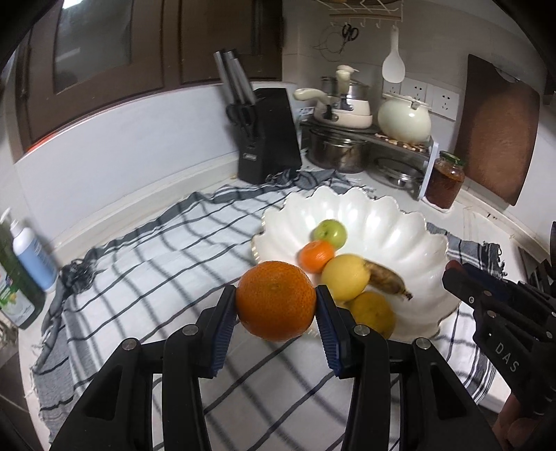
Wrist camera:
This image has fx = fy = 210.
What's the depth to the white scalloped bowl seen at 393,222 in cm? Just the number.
32.7
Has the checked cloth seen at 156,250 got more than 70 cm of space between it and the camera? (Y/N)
N
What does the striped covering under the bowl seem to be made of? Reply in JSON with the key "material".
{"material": "fabric"}
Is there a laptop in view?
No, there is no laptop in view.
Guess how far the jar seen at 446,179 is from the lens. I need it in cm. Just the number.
40.1
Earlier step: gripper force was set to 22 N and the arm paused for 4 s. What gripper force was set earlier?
22 N
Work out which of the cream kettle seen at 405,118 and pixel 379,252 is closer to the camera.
pixel 379,252
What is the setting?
A kitchen counter or table
